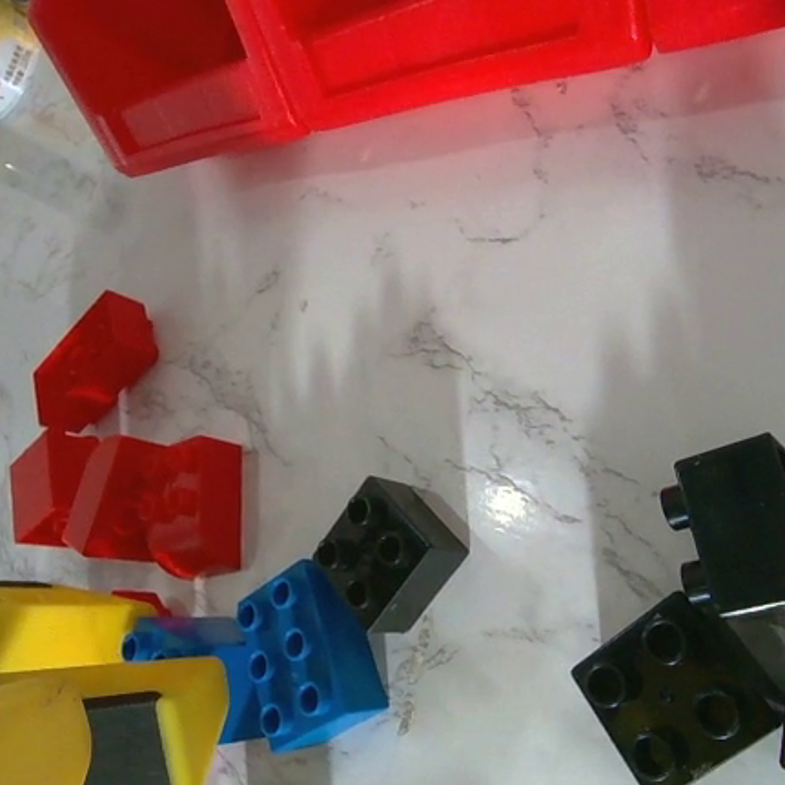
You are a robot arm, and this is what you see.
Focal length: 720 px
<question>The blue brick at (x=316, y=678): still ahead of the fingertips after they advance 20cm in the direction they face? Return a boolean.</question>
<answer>false</answer>
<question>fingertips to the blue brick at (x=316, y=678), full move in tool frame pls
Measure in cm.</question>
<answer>3.5cm left, 7.2cm down, 8.5cm forward</answer>
